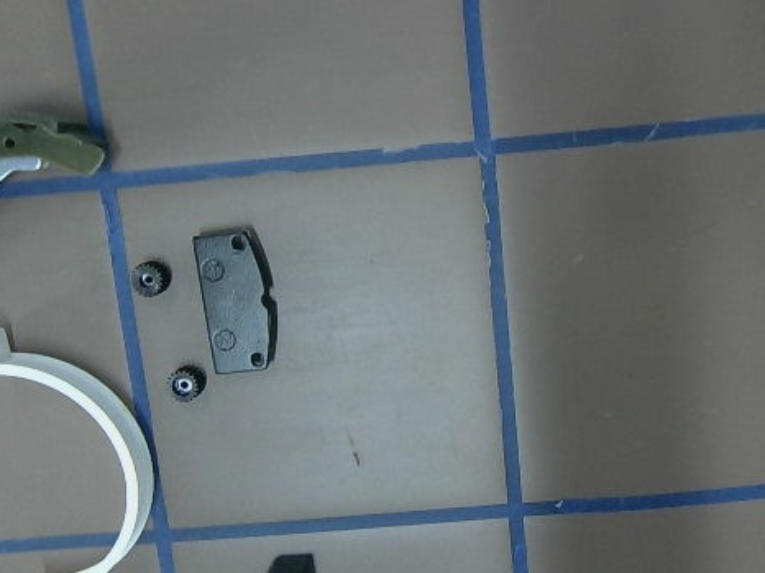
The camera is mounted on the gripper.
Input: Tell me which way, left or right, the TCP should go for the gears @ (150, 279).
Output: left
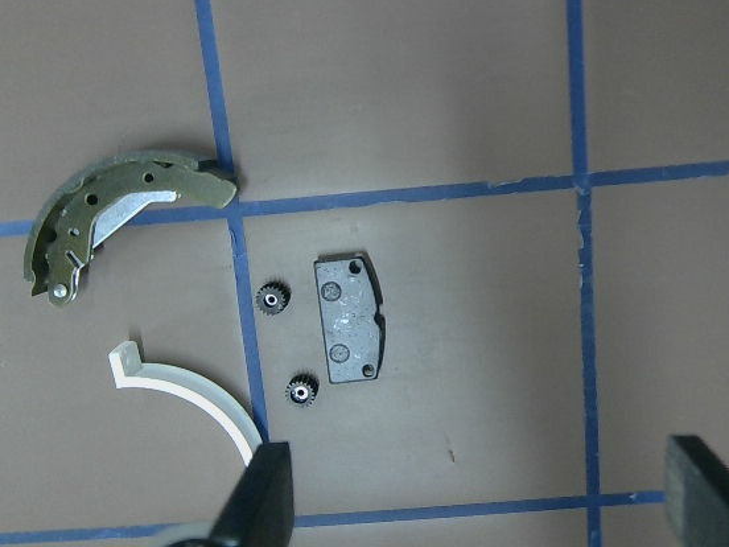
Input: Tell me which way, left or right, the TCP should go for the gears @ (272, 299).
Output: left
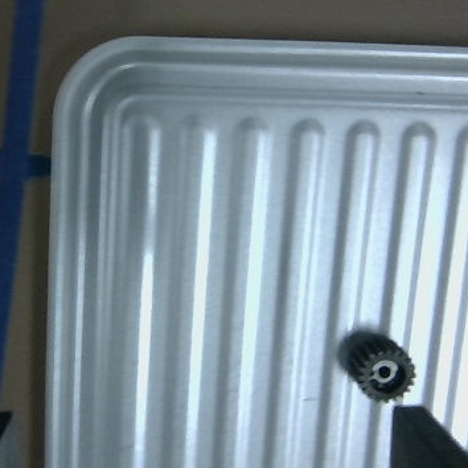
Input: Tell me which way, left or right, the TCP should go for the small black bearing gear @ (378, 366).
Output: right
